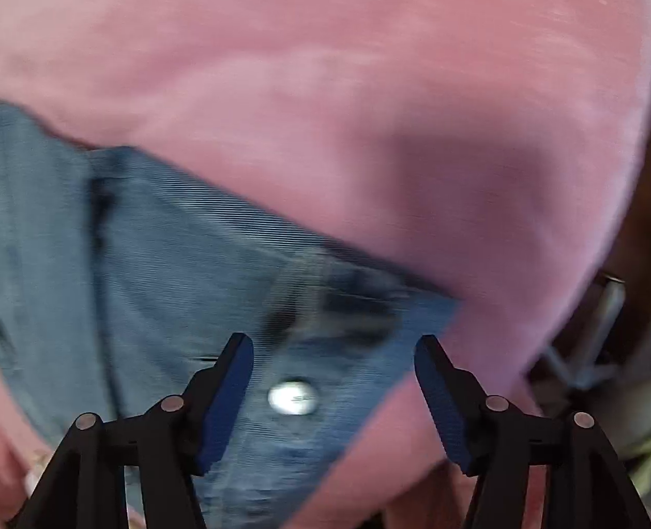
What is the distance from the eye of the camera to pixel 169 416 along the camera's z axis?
0.236 feet

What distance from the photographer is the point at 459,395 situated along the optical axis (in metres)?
0.08

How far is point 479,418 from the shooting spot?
0.07m

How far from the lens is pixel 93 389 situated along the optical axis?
0.22 m

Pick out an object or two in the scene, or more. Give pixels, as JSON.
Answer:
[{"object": "button", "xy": [292, 397]}]
